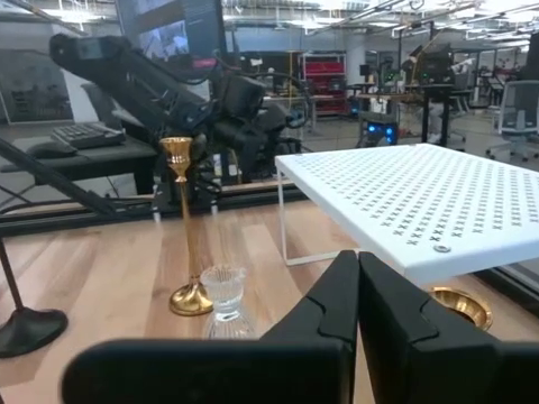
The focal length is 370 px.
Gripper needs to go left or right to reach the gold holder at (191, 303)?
Left
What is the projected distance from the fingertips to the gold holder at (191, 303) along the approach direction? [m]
0.251 meters
